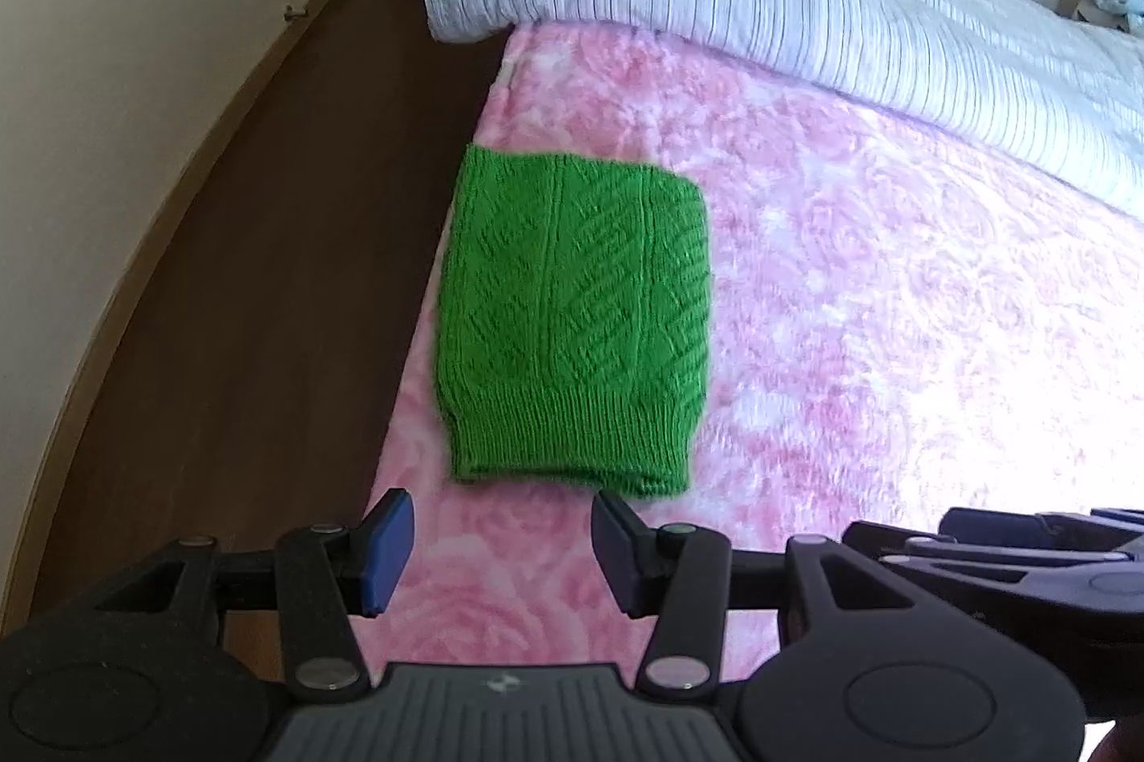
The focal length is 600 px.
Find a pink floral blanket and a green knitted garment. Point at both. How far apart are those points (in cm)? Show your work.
Pink floral blanket: at (935, 325), depth ~ 49.9 cm
Green knitted garment: at (574, 296), depth ~ 43.8 cm
Difference in the image plane ~ 39.1 cm
Depth difference = 49.9 - 43.8 = 6.1 cm
Distance = sqrt(difference in the image plane**2 + depth difference**2) = sqrt(39.1**2 + 6.1**2) = 39.6 cm
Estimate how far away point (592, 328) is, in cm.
42.5
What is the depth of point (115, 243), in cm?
107.1
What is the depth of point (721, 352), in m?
0.487
